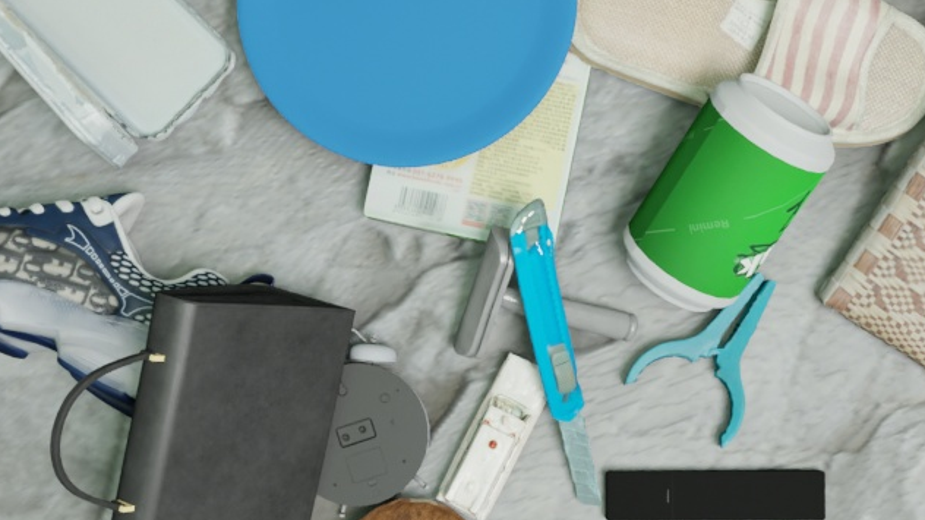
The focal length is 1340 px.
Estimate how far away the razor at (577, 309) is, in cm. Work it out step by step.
Edges: (457, 323), (638, 323)
Physical size parallel to the image plane ≈ 12.1 cm
Size in the image = 638 - 457 = 181 px
Depth = focal length × physical size / size in the image = 1340 × 12.1 / 181 = 89.6 cm
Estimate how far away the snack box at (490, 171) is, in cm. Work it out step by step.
Edges: (362, 210), (589, 79)
Physical size parallel to the image plane ≈ 17.8 cm
Size in the image = √((589 - 362)² + (210 - 79)²) = 262 px
Depth = focal length × physical size / size in the image = 1340 × 17.8 / 262 = 91.0 cm
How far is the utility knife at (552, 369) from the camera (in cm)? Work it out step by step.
Edges: (525, 205), (579, 501)
Physical size parallel to the image plane ≈ 19.7 cm
Size in the image = √((579 - 525)² + (501 - 205)²) = 301 px
Depth = focal length × physical size / size in the image = 1340 × 19.7 / 301 = 87.7 cm
